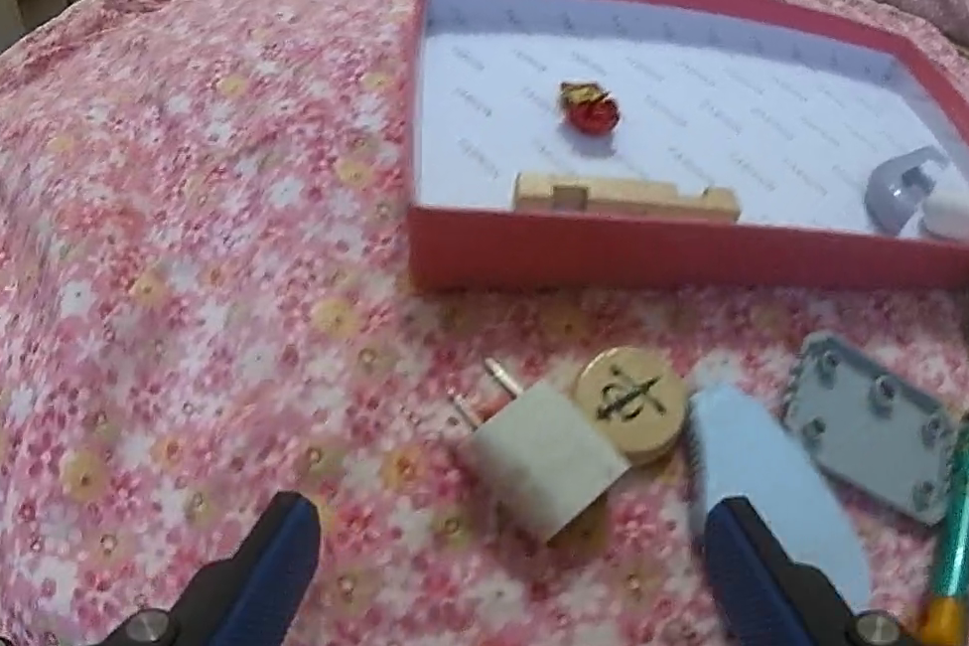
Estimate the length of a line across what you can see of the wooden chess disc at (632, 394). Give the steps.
Real size ≈ 3.0 cm
Endpoints: (597, 355), (675, 442)
Size in pixels = √((675 - 597)² + (442 - 355)²) = 117 px
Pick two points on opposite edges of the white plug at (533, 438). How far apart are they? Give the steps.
Real size ≈ 2.6 cm
Endpoints: (485, 483), (572, 403)
Size in pixels = √((572 - 485)² + (483 - 403)²) = 118 px
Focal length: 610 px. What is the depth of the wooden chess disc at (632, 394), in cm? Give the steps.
Distance from the camera = focal length × real size / size in pixels = 610 × 3.0 / 117 = 15.6 cm
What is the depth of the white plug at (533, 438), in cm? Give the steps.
Distance from the camera = focal length × real size / size in pixels = 610 × 2.6 / 118 = 13.4 cm
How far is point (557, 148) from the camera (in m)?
0.216
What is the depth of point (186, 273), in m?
0.176
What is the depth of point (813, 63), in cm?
28.9
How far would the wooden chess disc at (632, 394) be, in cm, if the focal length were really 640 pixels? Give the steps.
Distance from the camera = focal length × real size / size in pixels = 640 × 3.0 / 117 = 16.4 cm
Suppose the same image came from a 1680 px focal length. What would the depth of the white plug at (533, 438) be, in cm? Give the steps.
Distance from the camera = focal length × real size / size in pixels = 1680 × 2.6 / 118 = 37.0 cm
